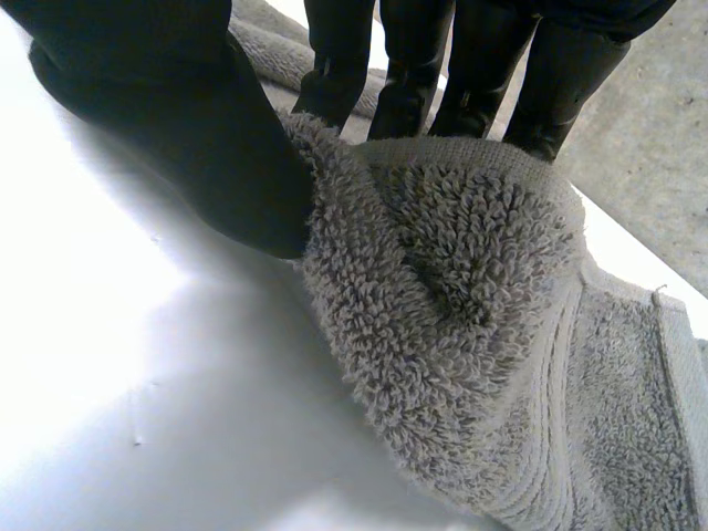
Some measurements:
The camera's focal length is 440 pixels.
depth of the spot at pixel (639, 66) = 532 mm
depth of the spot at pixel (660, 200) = 541 mm
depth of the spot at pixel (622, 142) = 557 mm
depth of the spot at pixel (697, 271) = 527 mm
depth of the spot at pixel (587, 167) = 590 mm
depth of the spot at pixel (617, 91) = 552 mm
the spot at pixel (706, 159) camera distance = 505 mm
